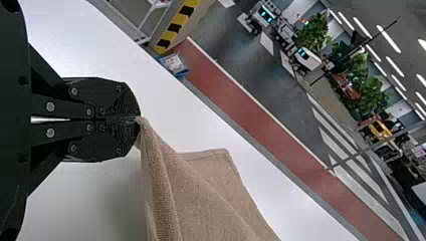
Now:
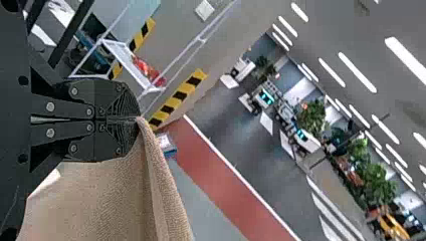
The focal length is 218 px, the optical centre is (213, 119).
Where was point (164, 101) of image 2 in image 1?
[170, 19]
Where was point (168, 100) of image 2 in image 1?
[174, 17]
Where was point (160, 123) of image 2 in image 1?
[168, 44]
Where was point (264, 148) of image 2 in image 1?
[267, 67]
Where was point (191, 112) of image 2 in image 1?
[194, 34]
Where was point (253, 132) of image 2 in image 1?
[255, 52]
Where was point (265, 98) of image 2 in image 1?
[265, 16]
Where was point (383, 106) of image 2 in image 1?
[389, 14]
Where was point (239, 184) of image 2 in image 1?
[248, 100]
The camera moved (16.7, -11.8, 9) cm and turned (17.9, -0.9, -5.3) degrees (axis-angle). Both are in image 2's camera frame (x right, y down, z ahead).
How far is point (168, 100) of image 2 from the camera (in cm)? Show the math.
Match in image 1: (174, 17)
Lens distortion: small
Corrected for the turn = (174, 17) rotated by (-17.9, 0.9, 5.3) degrees = (187, 89)
Shift in x = 187 − 168 = 19 px
Pixels from centre = 187 − 213 = -26 px
Depth = (focal length × move right − pixels from centre × move ahead) / shift = (218 × 16.7 − (-26) × 9) / 19 = (3640.6 − (-234)) / 19 = 3874.6 / 19 = 203.9 cm
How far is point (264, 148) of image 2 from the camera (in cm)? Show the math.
Match in image 1: (267, 67)
Lens distortion: small
Corrected for the turn = (267, 67) rotated by (-17.9, 0.9, 5.3) degrees = (271, 141)
Shift in x = 271 − 264 = 7 px, too small to triangulate
Depth by eye ≈ 490.0 cm
